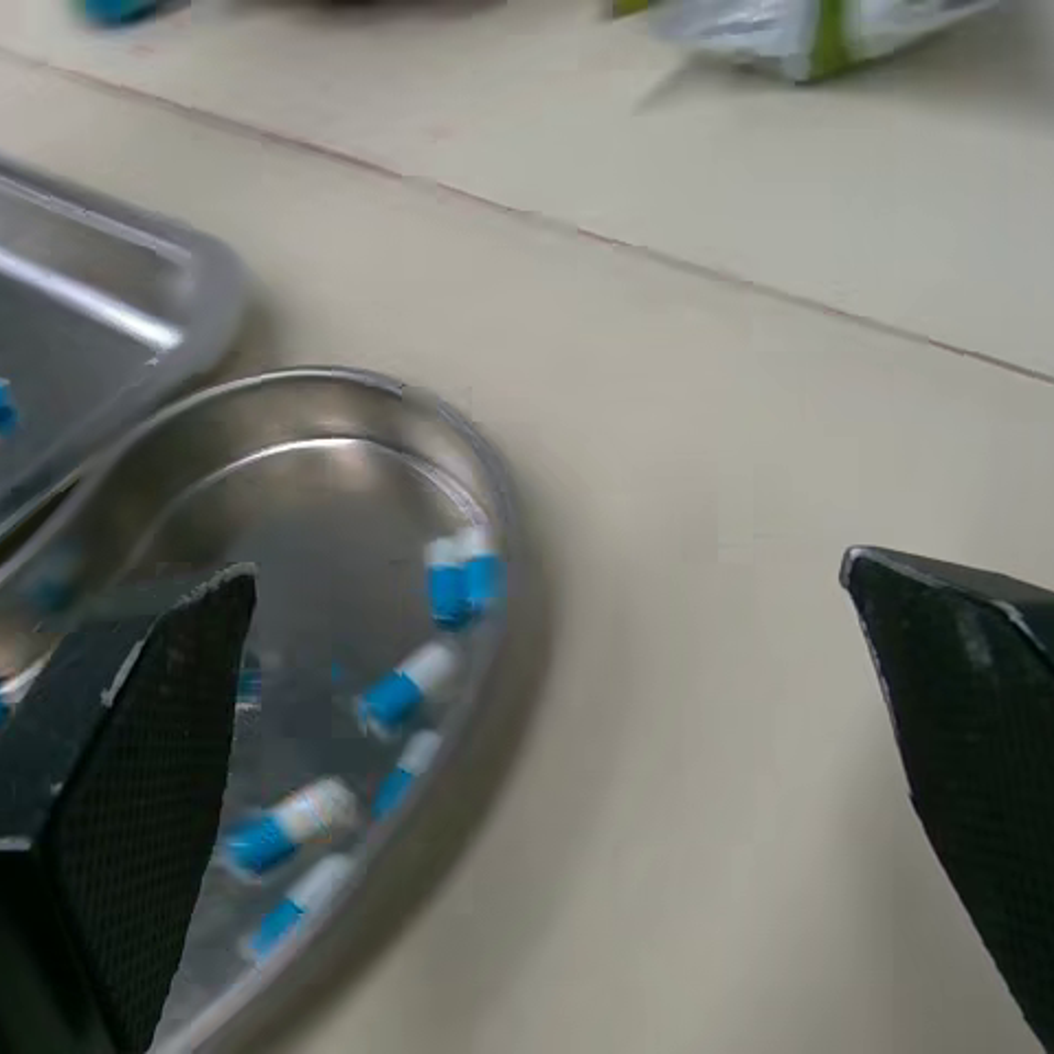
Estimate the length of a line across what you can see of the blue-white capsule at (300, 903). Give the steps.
Physical size: about 2.3 cm
Edge pixels: (249, 955), (349, 856)
Size in the image = sqrt((349 - 249)^2 + (955 - 856)^2) = 141 px
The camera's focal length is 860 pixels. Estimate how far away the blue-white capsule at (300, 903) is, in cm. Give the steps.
Depth = focal length * physical size / size in the image = 860 * 2.3 / 141 = 14.0 cm
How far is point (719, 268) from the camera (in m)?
0.250
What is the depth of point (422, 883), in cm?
15.1
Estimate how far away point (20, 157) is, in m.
0.354
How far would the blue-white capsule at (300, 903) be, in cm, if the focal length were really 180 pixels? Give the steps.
Depth = focal length * physical size / size in the image = 180 * 2.3 / 141 = 2.9 cm
